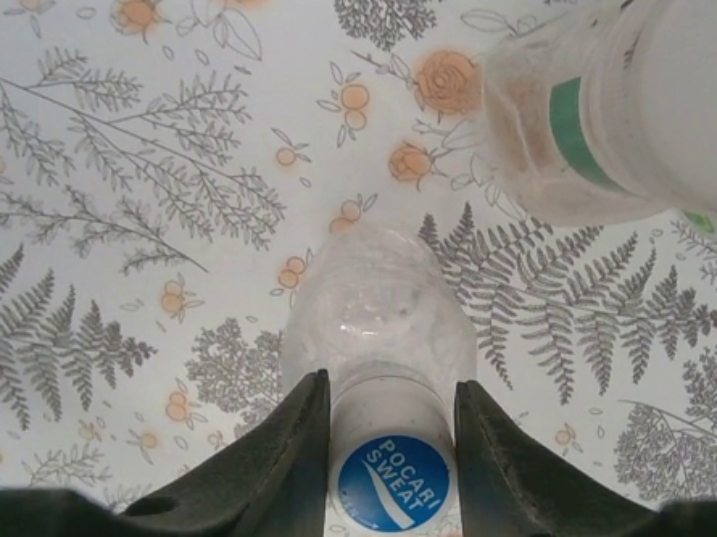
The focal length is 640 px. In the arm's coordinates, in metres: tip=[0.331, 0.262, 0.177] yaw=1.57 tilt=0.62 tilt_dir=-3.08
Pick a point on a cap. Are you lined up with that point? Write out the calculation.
Cap: pixel (392, 484)
Going straight down, the gripper lands at: (395, 388)
Offset right in the image: about 0.000 m
Offset up in the image: about -0.014 m
Image right, in the arm's axes = (cos(yaw), sin(yaw)) = (cos(1.57), sin(1.57)) = (0.001, 1.000)
Image up, in the arm's axes = (-sin(yaw), cos(yaw)) = (-1.000, 0.001)
Move = offset right * image right + offset up * image up = 0.000 * (0.001, 1.000) + (-0.014) * (-1.000, 0.001) = (0.014, 0.000) m
Goal = tip + move = (0.331, 0.262) + (0.014, 0.000) = (0.345, 0.262) m
Distance to move = sqrt(0.014^2 + 0.000^2) = 0.014 m
Lined up (within 0.02 m)? 0.014 < 0.02, so yes
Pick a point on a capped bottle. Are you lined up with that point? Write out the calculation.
Capped bottle: pixel (579, 131)
Going straight down, the gripper lands at: (395, 388)
Offset right in the image: about 0.037 m
Offset up in the image: about 0.058 m
Image right, in the arm's axes = (cos(yaw), sin(yaw)) = (cos(1.57), sin(1.57)) = (0.001, 1.000)
Image up, in the arm's axes = (-sin(yaw), cos(yaw)) = (-1.000, 0.001)
Move = offset right * image right + offset up * image up = 0.037 * (0.001, 1.000) + 0.058 * (-1.000, 0.001) = (-0.058, 0.037) m
Goal = tip + move = (0.331, 0.262) + (-0.058, 0.037) = (0.273, 0.299) m
Distance to move = sqrt((-0.058)^2 + 0.037^2) = 0.069 m
Lined up (within 0.02 m)? 0.069 >= 0.02, so no
